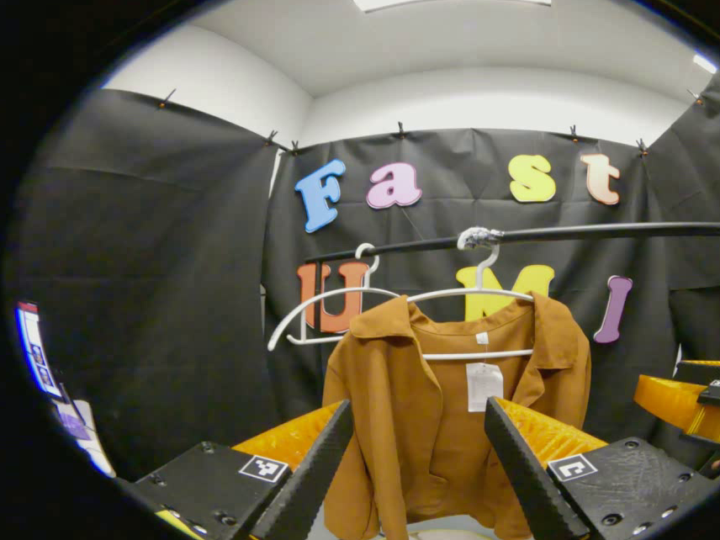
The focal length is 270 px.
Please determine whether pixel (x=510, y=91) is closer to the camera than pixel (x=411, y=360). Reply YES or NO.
NO.

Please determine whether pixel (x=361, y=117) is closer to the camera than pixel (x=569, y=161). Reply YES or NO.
NO.

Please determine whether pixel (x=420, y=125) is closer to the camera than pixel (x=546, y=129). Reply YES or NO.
NO.

